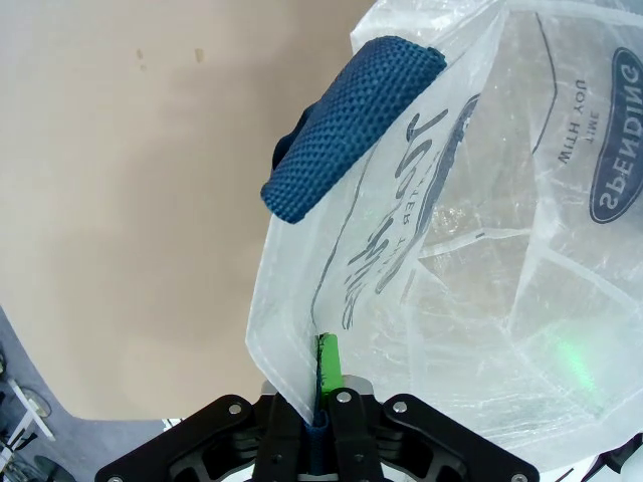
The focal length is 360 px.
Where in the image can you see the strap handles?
(347,126)

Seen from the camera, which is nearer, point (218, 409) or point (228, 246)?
point (218, 409)

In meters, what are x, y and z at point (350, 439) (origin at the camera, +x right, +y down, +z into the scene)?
(0.007, 0.047, 0.080)

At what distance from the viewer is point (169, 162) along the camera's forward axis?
1.029 ft

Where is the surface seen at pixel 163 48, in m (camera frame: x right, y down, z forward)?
(-0.142, -0.178, 0.274)

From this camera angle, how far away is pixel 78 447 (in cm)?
174.2

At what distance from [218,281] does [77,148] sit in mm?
202

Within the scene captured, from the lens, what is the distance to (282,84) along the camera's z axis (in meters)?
0.297

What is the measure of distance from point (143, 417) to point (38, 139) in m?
0.385

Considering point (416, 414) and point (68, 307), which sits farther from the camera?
point (68, 307)

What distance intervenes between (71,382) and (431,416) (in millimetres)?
513

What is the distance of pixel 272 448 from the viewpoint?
79 mm

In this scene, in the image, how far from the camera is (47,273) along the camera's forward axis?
342mm

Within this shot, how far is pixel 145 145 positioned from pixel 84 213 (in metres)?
0.102

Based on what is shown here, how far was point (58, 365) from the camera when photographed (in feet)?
1.283

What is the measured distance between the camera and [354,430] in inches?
3.29

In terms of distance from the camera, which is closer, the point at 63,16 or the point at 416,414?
the point at 416,414

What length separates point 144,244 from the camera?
13.42 inches
